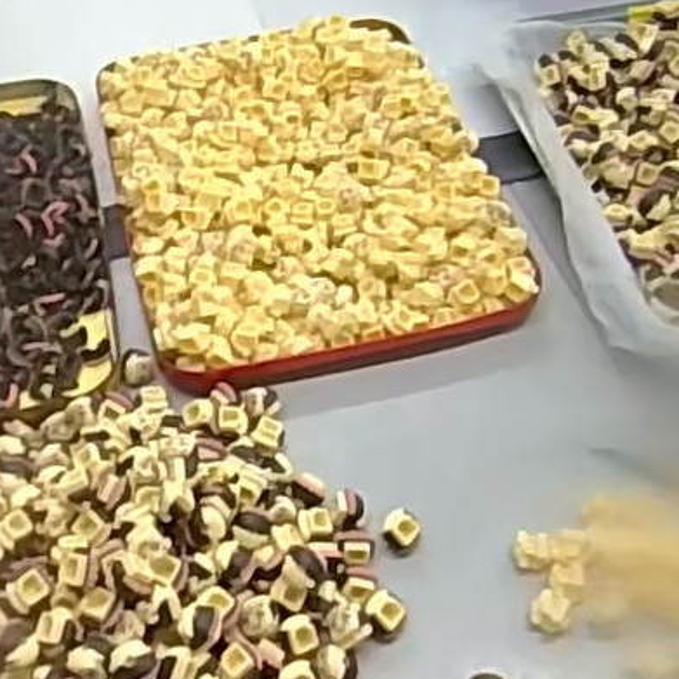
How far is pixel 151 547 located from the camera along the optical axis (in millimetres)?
385

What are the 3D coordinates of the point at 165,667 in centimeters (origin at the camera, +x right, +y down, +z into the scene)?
(-6.4, 11.9, 36.9)

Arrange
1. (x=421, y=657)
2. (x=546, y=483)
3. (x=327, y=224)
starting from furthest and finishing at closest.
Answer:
1. (x=327, y=224)
2. (x=546, y=483)
3. (x=421, y=657)

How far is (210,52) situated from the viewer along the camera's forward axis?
23.49 inches

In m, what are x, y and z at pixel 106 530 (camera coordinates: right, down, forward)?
(-0.094, 0.076, 0.400)

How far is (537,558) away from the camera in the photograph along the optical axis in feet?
1.431

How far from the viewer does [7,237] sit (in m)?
0.513

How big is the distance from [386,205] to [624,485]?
0.598 ft

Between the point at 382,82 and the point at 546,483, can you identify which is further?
the point at 382,82

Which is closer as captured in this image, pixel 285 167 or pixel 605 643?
pixel 605 643

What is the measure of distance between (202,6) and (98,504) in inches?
17.71

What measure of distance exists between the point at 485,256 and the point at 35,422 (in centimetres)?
23.6

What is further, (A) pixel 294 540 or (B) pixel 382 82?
(B) pixel 382 82

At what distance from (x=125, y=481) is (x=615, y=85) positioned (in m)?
0.368

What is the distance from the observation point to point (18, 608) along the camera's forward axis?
1.224 feet

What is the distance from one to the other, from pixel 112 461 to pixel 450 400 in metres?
0.169

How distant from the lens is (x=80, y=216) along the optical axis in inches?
20.66

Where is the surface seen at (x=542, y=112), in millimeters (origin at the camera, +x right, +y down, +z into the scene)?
(115, -130, 571)

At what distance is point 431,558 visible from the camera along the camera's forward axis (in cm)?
44.3

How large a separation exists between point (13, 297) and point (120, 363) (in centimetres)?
7.5

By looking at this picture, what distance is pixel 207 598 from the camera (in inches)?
15.63

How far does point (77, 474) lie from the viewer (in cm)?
40.2

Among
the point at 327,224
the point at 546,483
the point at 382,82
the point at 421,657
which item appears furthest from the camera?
the point at 382,82
